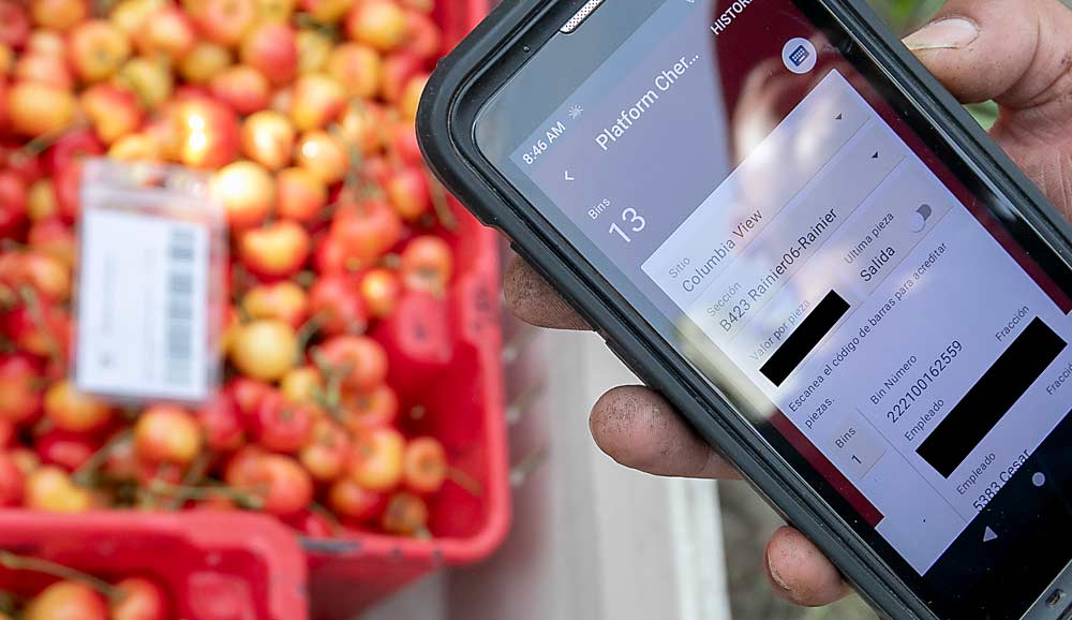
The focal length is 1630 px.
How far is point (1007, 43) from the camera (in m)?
0.457
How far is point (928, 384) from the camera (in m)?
0.423
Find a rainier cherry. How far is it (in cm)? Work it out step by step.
Position in the image: (354, 360)
Endpoints: (316, 348), (386, 372)
Size in the image = sqrt((386 - 316)**2 + (372 - 348)**2) = 74 px
Physical size ~ 2.6 cm
Depth = focal length * physical size / size in the image = 1630 * 2.6 / 74 = 57.3 cm
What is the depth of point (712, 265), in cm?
40.7
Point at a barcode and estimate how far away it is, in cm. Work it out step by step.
Position in the image: (180, 308)
Endpoints: (178, 385), (181, 229)
Size in the image = sqrt((181 - 178)**2 + (385 - 229)**2) = 156 px
Physical size ~ 5.1 cm
Depth = focal length * physical size / size in the image = 1630 * 5.1 / 156 = 53.3 cm
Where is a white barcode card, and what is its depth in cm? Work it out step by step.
Position in the image: (144, 306)
Endpoints: (137, 213), (148, 398)
Size in the image = sqrt((148 - 137)**2 + (398 - 213)**2) = 185 px
Physical size ~ 6.0 cm
Depth = focal length * physical size / size in the image = 1630 * 6.0 / 185 = 52.9 cm
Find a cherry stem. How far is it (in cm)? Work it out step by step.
Position in the image: (206, 493)
Endpoints: (149, 485), (263, 501)
Size in the image = sqrt((263 - 149)**2 + (501 - 485)**2) = 115 px
Physical size ~ 3.8 cm
Depth = focal length * physical size / size in the image = 1630 * 3.8 / 115 = 53.9 cm
